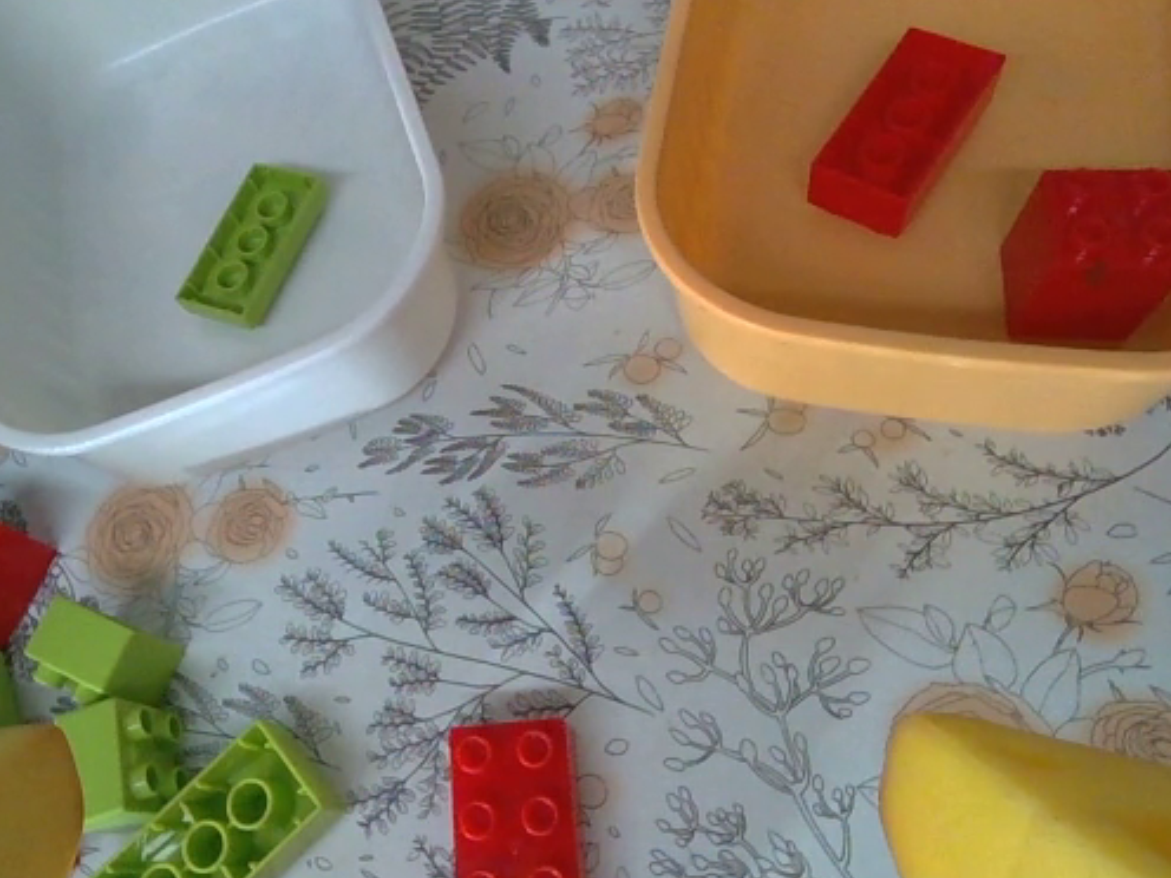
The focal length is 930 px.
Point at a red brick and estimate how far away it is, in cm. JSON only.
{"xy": [518, 843], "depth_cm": 23.0}
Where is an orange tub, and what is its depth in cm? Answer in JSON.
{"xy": [865, 352], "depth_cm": 21.8}
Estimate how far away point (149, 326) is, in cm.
34.9
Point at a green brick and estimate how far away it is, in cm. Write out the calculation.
Position in the image: (253, 244)
Edges: (214, 318), (301, 169)
Size in pixels = sqrt((301 - 214)**2 + (318 - 169)**2) = 173 px
Real size ~ 6.7 cm
Distance from the camera = focal length * real size / size in pixels = 930 * 6.7 / 173 = 36.0 cm
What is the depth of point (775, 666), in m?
0.25
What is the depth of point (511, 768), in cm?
23.8
